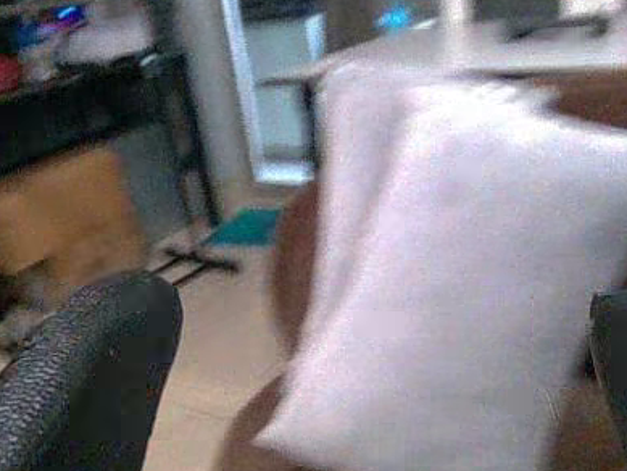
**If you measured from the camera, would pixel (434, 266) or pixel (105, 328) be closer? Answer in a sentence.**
Measured from the camera, the closer of pixel (434, 266) and pixel (105, 328) is pixel (105, 328).

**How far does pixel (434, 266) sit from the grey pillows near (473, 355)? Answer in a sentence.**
The distance separating the grey pillows near (473, 355) and pixel (434, 266) is roughly 8.6 cm.

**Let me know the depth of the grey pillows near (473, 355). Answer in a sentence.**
The camera sees the grey pillows near (473, 355) at a depth of 55.9 cm.

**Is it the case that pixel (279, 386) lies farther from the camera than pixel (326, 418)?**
Yes

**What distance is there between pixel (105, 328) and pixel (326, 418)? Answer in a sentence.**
The real-world distance between pixel (105, 328) and pixel (326, 418) is approximately 55.9 cm.

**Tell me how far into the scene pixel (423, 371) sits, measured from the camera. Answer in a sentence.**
As far as I can tell, pixel (423, 371) is 57.0 cm from the camera.

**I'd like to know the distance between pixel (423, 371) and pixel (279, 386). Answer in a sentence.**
Pixel (423, 371) and pixel (279, 386) sit about 37.5 cm from each other.

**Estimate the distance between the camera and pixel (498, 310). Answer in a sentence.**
In this image, the depth of pixel (498, 310) is roughly 56.0 cm.

